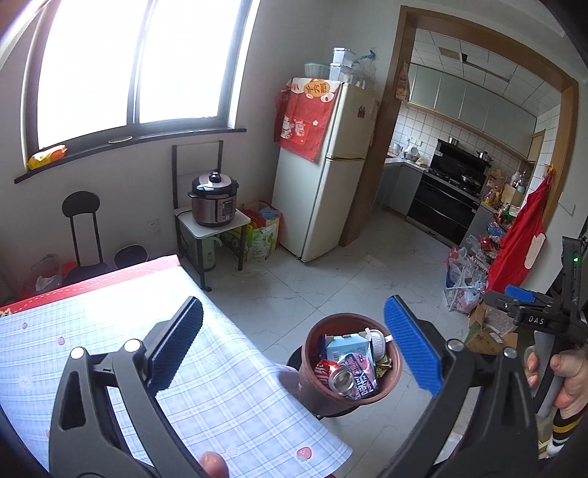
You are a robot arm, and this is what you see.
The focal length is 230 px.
Euclidean distance the point at column 284, row 351 to the point at column 451, row 123 (metres)	3.54
more distant of the point at column 451, row 123 / the point at column 179, row 239	point at column 451, row 123
estimated depth of the point at column 284, row 351 (metres)	1.14
